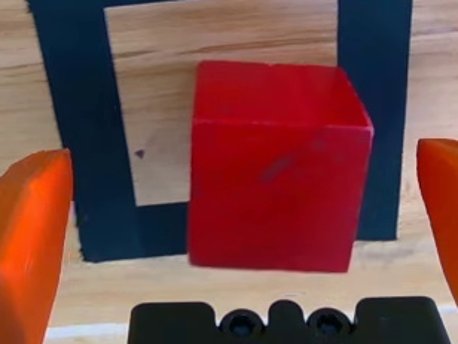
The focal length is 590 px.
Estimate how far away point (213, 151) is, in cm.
12.9
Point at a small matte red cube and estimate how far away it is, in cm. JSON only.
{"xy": [281, 133], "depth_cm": 12.7}
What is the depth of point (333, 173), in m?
0.131
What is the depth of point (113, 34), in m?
0.161
